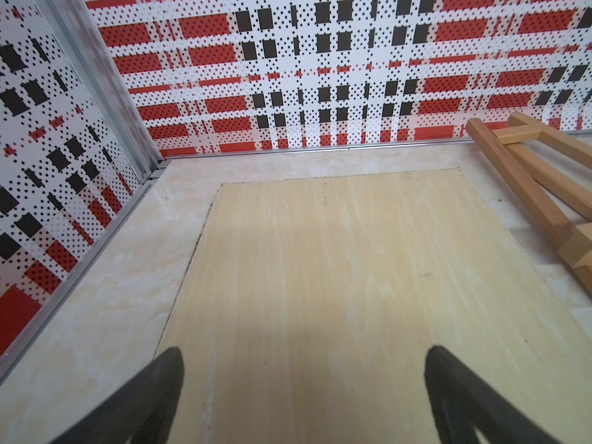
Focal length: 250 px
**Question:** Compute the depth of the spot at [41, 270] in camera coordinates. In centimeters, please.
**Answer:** 31.0

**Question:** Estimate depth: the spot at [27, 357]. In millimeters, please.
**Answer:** 218

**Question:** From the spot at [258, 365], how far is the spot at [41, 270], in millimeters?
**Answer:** 312

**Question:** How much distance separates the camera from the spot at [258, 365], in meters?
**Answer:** 0.178

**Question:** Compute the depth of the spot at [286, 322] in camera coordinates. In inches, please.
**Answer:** 7.7

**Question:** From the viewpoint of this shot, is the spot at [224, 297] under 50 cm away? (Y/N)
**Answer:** Y

